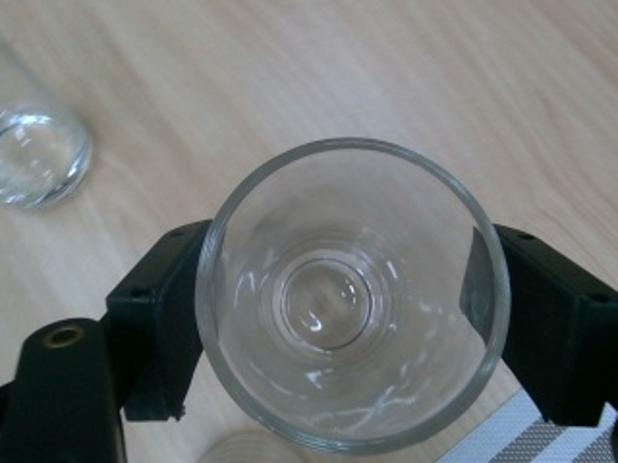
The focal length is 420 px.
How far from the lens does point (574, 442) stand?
19.6 centimetres

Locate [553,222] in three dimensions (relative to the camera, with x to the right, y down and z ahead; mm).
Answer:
(128, -5, 220)

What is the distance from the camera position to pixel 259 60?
9.17 inches

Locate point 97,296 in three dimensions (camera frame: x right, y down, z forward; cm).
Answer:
(-10.2, 3.1, 20.0)

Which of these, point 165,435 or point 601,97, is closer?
point 165,435

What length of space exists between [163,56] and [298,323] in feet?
0.535

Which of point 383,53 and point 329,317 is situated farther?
point 383,53

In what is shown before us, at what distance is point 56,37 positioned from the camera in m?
0.230

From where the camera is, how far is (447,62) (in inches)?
9.40

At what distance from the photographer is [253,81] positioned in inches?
9.04

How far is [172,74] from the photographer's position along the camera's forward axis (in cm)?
22.8

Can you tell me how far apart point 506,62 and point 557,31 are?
0.129ft

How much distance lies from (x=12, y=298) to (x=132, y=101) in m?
0.115

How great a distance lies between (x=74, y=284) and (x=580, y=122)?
11.04 inches

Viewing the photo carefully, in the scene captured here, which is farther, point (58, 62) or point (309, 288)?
point (58, 62)

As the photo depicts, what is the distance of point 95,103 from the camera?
222mm

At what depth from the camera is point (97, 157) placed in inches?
8.47

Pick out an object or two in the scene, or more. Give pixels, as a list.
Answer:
- clear glass (354,294)
